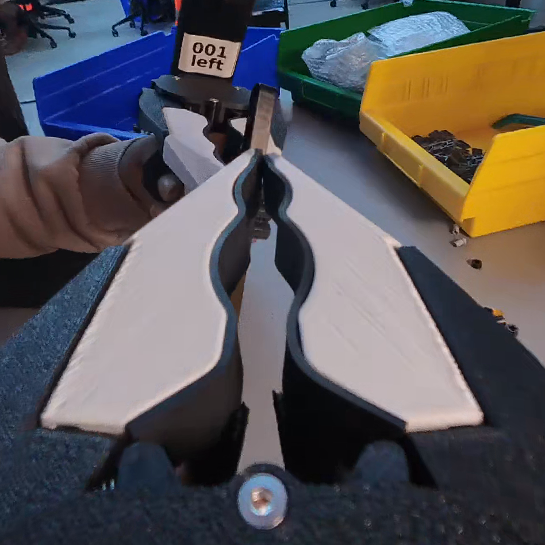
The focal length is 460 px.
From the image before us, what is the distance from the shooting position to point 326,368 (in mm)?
74

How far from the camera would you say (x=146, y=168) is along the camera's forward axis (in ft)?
0.978

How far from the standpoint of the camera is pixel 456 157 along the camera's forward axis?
0.435 metres

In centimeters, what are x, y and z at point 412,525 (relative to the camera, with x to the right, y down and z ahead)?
(1.5, 2.6, 5.5)

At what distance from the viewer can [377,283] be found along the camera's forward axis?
88 mm

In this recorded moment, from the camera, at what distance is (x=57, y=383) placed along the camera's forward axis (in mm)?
71

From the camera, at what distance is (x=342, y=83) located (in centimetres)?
55.7

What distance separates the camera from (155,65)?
2.252ft

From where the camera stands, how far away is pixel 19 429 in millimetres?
66

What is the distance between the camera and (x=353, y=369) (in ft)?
0.243
